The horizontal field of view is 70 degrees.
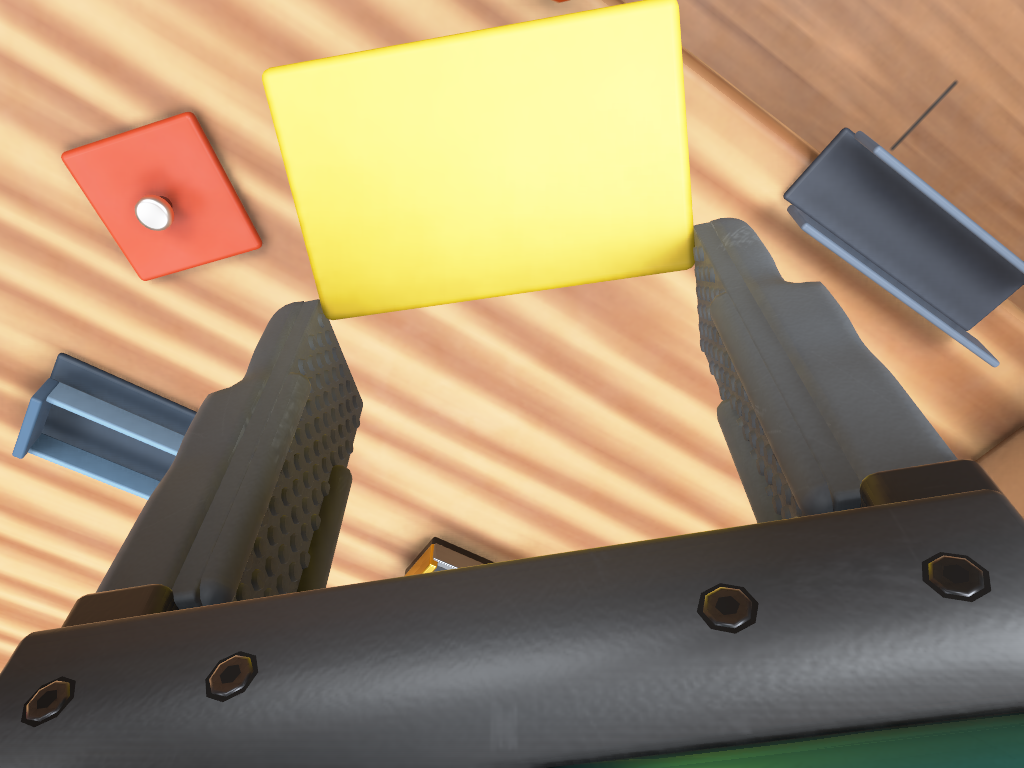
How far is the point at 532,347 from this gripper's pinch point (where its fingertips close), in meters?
0.373

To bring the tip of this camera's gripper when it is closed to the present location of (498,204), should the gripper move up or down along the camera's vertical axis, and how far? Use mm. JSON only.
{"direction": "up", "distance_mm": 21}

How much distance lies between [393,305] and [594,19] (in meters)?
0.064

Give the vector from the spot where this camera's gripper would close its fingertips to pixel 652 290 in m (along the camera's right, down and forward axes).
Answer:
(0.095, -0.051, 0.345)

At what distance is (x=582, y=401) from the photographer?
55.4 cm

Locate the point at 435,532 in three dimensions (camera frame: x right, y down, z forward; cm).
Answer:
(-6.7, 12.9, 63.7)

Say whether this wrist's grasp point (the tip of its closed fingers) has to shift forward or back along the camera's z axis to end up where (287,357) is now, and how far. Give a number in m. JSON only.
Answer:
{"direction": "back", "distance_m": 0.022}

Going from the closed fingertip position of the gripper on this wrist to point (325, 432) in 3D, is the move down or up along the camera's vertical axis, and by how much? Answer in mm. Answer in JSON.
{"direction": "down", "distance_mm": 22}

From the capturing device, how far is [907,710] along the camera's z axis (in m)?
0.050

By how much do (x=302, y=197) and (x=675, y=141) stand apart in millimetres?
70

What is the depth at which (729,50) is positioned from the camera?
1133 mm

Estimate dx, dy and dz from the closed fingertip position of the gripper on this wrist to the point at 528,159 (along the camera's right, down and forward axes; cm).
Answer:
(0.2, -2.8, -1.9)

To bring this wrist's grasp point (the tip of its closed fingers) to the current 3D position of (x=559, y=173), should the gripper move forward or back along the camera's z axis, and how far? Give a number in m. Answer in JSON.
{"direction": "back", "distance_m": 0.018}

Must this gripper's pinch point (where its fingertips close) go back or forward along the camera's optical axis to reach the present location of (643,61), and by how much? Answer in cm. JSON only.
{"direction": "back", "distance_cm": 2.6}

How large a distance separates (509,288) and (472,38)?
1.77 inches

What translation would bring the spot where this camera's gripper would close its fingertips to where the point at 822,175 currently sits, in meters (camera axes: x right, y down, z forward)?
(0.189, -0.114, 0.294)

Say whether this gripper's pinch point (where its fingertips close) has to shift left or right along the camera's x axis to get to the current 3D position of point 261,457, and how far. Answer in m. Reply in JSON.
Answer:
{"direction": "left", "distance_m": 0.038}

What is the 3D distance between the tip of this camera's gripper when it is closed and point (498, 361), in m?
0.380

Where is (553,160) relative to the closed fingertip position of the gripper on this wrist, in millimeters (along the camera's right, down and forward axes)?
(7, -28, -19)

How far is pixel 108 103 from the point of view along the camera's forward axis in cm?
42.7
